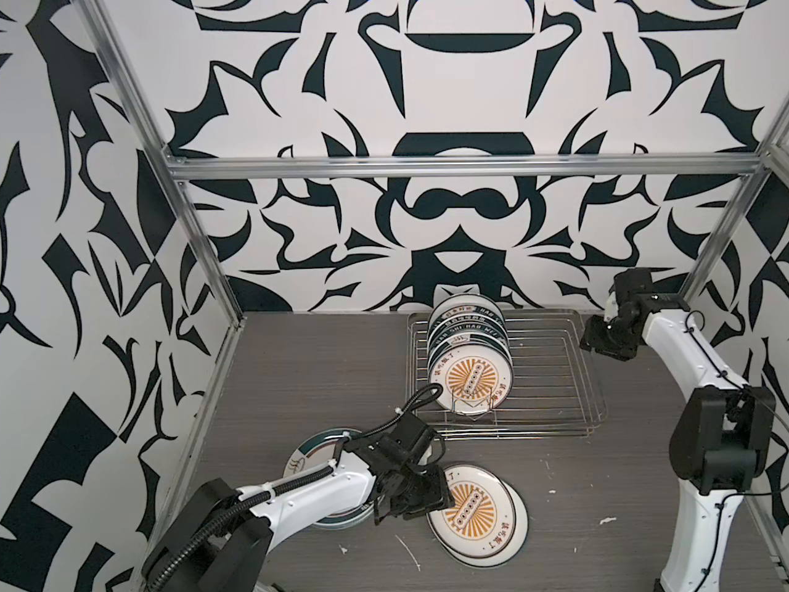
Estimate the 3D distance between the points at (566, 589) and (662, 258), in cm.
80.1
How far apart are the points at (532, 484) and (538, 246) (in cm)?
55.7
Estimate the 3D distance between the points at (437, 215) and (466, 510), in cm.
63.9
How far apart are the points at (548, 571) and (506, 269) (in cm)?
69.5
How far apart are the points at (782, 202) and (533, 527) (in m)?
0.773
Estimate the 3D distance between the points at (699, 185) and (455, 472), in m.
0.801
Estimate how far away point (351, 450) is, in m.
0.626
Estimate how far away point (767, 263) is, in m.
0.951
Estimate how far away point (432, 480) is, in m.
0.774
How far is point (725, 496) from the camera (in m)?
0.592
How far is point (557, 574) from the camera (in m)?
0.827
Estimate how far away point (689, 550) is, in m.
0.628
